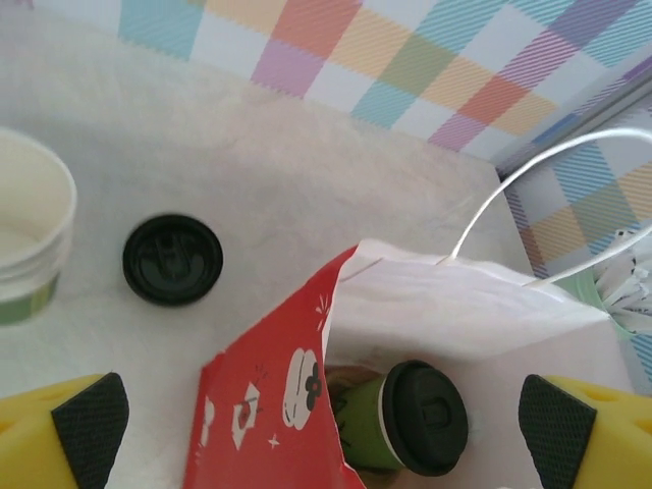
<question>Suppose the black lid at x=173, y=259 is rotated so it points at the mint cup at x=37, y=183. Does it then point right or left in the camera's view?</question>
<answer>Left.</answer>
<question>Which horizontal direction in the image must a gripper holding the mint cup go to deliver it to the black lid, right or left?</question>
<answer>Right.</answer>
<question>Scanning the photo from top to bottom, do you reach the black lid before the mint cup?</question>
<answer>No.</answer>
